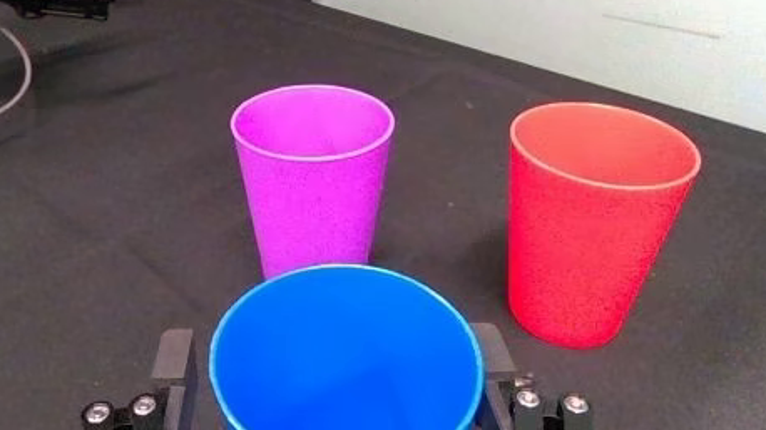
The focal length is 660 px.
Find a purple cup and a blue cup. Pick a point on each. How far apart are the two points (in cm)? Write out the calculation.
Purple cup: pixel (311, 143), depth ~ 29.5 cm
Blue cup: pixel (345, 368), depth ~ 18.6 cm
Gap in the image plane ~ 6.5 cm
Depth gap = 29.5 - 18.6 = 10.9 cm
Distance = sqrt(gap in the image plane**2 + depth gap**2) = sqrt(6.5**2 + 10.9**2) = 12.7 cm
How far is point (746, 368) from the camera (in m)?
0.248
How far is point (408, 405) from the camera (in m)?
0.180
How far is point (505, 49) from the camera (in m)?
0.840
